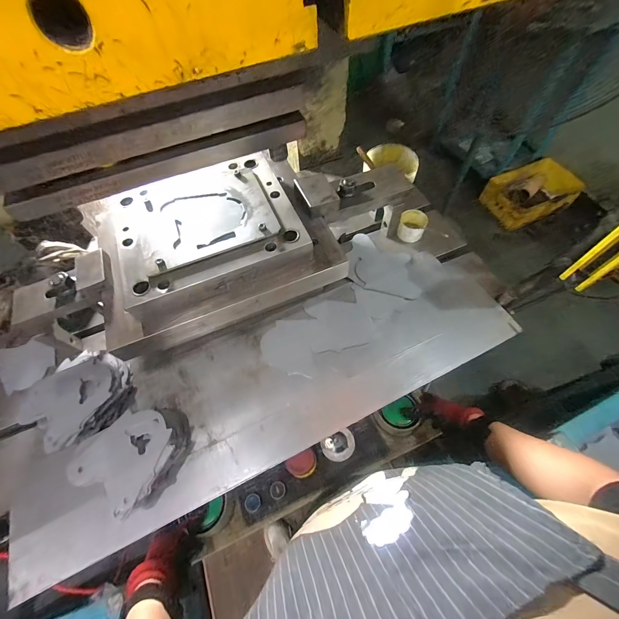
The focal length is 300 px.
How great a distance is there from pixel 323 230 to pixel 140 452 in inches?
19.83

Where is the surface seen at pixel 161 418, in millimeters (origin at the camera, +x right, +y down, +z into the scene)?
(-256, 188, 514)

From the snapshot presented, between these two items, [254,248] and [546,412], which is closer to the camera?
[254,248]

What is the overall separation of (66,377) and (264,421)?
37.6cm

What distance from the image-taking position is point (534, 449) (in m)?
0.42

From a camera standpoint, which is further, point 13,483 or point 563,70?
point 563,70

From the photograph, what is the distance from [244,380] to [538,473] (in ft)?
1.59

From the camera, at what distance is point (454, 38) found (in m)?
1.60

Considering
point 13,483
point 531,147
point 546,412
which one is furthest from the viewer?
point 531,147

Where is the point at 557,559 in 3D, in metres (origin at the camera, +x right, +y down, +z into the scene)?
(0.155, 0.156, 0.186)

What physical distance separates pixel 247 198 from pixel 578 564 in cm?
59.2

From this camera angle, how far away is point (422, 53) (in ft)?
5.68

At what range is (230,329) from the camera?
649 millimetres

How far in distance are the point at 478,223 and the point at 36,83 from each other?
7.284 feet

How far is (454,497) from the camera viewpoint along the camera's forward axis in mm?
261

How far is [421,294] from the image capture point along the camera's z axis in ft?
2.20

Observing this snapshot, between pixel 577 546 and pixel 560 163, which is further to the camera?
pixel 560 163

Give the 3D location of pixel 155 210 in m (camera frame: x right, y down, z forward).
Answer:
(-0.290, -0.185, 0.559)

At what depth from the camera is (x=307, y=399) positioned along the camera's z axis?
586 mm

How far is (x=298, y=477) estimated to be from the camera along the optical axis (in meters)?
0.57

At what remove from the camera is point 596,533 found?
0.20 m

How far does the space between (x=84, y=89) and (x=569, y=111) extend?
2.10 m

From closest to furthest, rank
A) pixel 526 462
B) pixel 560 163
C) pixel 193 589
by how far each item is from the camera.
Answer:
1. pixel 526 462
2. pixel 193 589
3. pixel 560 163
